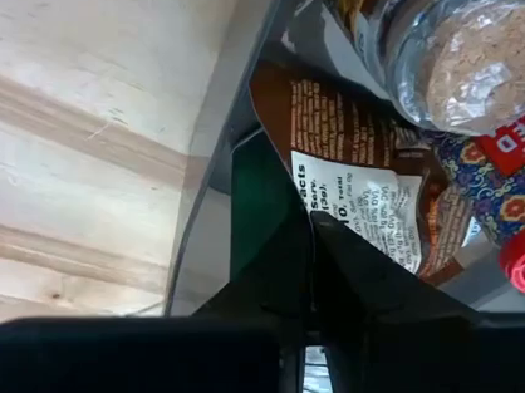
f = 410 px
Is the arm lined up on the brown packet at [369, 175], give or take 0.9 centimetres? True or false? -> false
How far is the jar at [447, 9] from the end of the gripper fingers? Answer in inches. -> 2.4
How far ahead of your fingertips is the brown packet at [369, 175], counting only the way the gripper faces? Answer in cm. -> 2.2
